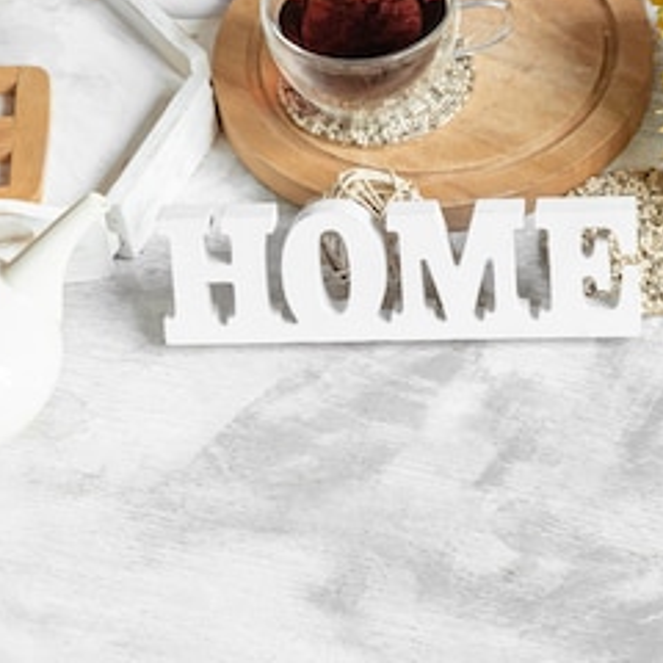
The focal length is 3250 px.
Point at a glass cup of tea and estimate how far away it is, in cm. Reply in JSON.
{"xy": [368, 20], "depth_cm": 208.7}
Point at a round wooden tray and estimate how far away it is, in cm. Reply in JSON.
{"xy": [509, 100], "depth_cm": 212.6}
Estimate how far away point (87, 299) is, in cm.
205.4
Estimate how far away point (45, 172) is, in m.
2.085
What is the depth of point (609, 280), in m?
2.005
